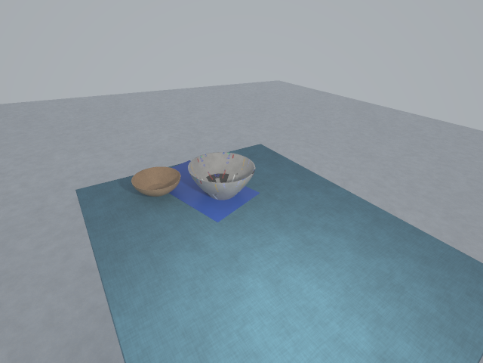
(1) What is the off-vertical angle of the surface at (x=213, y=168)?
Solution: approximately 32 deg
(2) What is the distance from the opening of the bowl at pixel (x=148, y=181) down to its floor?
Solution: approximately 46 millimeters
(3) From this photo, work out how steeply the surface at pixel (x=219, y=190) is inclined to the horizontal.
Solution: approximately 62 deg
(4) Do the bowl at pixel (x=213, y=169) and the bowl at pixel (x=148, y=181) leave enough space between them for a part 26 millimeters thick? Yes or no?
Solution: yes
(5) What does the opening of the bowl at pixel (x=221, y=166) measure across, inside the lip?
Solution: approximately 205 millimeters
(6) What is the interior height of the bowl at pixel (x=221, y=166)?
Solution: approximately 91 millimeters
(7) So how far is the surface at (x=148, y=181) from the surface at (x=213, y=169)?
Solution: approximately 222 millimeters
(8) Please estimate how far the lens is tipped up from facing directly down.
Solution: approximately 59 deg
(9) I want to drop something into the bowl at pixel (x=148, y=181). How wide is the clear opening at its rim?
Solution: approximately 147 millimeters
